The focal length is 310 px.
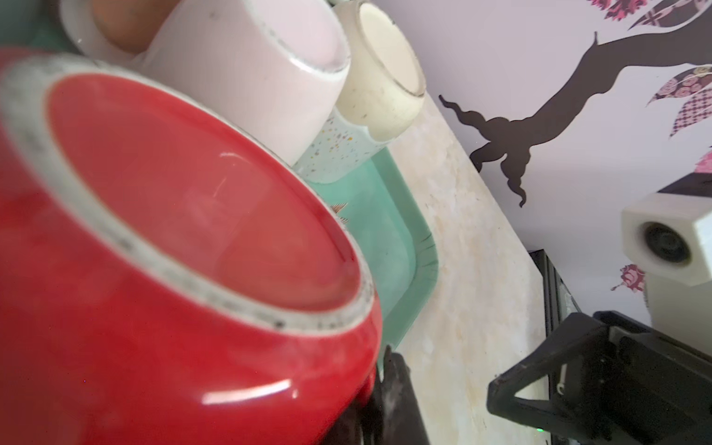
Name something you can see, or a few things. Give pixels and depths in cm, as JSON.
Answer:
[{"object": "pink mug", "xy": [243, 53], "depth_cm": 11.1}]

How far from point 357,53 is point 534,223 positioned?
576 mm

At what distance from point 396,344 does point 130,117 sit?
0.21 metres

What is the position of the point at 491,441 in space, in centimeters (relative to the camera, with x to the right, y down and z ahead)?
(12.8, 19.1, 30.2)

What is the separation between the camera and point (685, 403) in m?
0.15

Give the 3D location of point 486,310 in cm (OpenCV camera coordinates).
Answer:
(16.1, 10.0, 38.7)

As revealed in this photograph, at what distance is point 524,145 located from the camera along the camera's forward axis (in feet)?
1.81

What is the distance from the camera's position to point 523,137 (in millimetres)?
545

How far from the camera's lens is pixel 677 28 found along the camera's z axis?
391 millimetres

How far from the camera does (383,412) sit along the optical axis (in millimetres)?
75

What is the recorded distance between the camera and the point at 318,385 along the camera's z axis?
62 millimetres

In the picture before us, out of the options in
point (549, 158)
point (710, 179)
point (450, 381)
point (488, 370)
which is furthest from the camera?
point (549, 158)

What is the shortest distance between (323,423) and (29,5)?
185mm

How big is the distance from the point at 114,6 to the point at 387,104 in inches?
5.44

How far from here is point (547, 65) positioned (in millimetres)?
477

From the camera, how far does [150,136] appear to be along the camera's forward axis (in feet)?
0.24

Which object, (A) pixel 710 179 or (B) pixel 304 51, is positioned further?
(A) pixel 710 179

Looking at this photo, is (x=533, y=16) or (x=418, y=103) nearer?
(x=418, y=103)
